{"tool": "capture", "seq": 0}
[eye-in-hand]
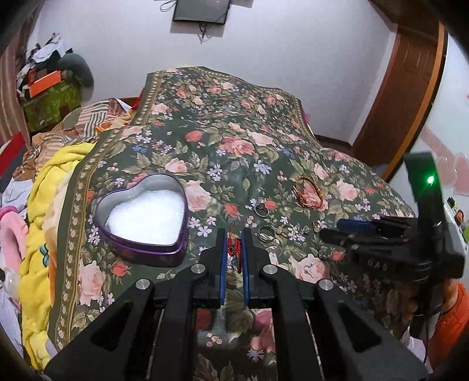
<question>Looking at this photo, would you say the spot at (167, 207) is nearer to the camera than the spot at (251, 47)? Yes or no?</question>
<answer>Yes</answer>
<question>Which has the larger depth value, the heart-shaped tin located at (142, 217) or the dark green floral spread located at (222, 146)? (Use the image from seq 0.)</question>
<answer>The dark green floral spread</answer>
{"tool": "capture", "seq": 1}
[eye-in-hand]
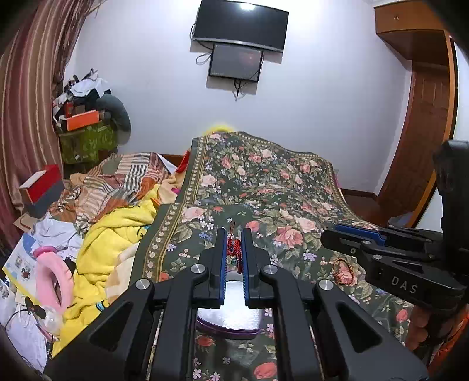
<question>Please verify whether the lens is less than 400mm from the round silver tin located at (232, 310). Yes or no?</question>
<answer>Yes</answer>
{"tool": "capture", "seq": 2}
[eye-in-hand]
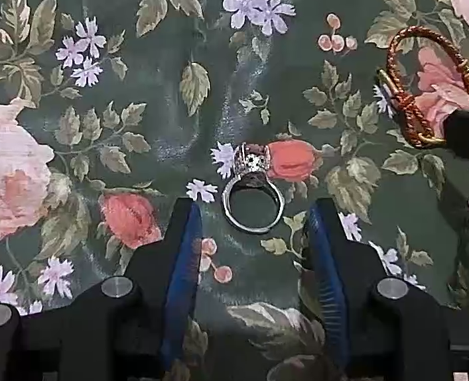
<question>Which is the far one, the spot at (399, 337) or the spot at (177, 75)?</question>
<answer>The spot at (177, 75)</answer>
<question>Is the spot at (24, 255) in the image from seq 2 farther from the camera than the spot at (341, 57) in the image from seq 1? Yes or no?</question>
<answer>No</answer>
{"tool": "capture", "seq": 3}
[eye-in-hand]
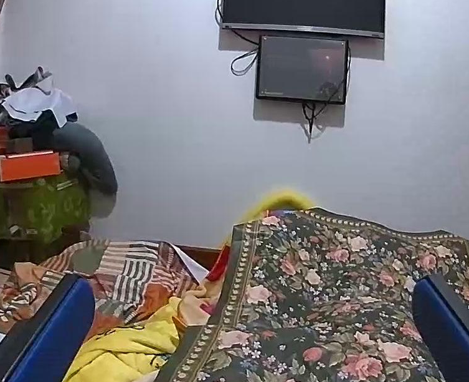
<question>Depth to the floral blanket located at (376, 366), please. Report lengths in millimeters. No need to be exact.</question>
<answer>490mm</answer>
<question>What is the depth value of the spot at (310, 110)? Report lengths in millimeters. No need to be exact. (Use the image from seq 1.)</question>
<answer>1439mm</answer>
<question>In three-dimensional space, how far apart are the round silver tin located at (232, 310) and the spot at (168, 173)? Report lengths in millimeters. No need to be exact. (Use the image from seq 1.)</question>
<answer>868mm</answer>
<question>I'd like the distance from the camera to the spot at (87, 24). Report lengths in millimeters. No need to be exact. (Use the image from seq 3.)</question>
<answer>1756mm</answer>
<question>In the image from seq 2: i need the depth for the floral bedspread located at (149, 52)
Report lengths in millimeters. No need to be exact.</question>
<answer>149mm</answer>
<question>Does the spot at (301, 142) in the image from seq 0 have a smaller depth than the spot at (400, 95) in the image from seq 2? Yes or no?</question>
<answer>No</answer>
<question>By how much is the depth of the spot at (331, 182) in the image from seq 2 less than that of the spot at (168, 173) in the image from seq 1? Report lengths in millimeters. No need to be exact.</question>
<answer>796mm</answer>
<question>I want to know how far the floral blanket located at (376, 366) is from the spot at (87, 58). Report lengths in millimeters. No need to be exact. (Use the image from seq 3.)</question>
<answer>1873mm</answer>
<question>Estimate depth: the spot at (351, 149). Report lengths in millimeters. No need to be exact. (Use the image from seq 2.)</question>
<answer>156mm</answer>
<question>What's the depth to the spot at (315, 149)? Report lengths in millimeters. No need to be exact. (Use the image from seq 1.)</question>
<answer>1647mm</answer>
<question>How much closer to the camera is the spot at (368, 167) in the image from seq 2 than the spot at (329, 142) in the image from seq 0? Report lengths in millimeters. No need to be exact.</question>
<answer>1876mm</answer>
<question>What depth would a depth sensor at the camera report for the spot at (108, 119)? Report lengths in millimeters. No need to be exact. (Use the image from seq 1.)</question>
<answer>1142mm</answer>
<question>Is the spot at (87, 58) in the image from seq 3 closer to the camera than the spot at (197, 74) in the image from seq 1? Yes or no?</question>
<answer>No</answer>
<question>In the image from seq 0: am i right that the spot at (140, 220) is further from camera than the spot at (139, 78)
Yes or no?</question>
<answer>No</answer>
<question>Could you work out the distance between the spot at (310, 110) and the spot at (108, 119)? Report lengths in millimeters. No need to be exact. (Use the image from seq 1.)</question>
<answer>1778mm</answer>
